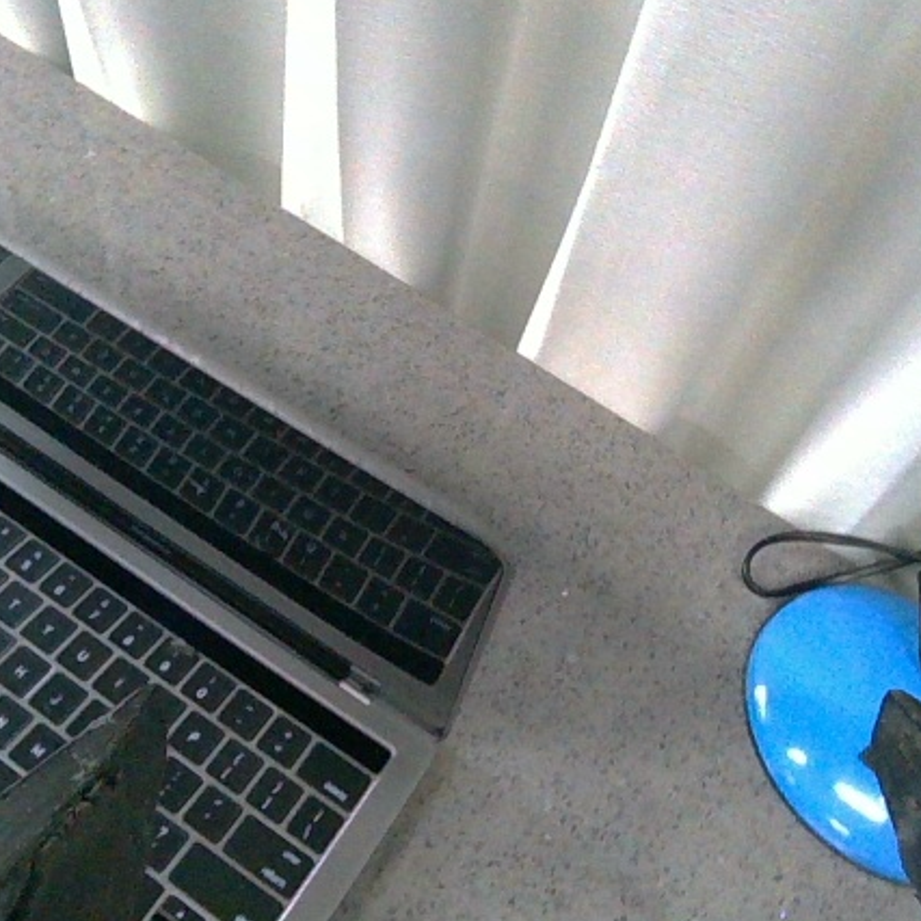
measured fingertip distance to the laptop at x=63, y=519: 32.6 centimeters.
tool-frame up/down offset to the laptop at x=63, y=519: Down 12.0 centimeters.
